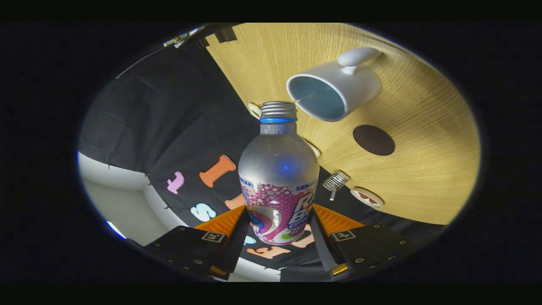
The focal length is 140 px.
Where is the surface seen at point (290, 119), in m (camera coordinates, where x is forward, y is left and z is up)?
(0.094, -0.012, 0.031)

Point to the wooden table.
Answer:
(423, 169)

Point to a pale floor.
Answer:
(123, 199)

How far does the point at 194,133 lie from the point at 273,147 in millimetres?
708

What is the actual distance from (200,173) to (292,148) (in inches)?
27.44

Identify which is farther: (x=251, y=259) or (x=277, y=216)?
(x=251, y=259)

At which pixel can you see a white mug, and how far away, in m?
(339, 87), 0.078 m

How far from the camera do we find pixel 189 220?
0.68 metres

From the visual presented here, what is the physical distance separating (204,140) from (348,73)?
27.88 inches

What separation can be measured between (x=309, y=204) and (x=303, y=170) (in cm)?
4.0

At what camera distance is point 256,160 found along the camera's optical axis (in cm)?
9.0

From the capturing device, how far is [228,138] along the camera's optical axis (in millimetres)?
657

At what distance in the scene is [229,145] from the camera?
2.157 feet

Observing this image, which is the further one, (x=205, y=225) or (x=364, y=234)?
(x=205, y=225)

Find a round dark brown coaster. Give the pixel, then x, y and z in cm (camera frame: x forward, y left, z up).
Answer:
[374,140], at (17.9, -16.0, 3.3)

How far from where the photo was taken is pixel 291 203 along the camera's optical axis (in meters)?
0.10

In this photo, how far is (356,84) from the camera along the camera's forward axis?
79mm

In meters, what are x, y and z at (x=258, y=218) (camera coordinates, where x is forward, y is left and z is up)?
(0.108, 0.014, -0.060)

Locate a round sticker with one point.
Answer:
(367, 198)

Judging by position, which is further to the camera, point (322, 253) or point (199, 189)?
point (199, 189)

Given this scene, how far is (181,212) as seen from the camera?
68.6cm

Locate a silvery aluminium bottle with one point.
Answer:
[278, 178]

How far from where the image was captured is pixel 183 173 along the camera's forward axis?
2.159ft
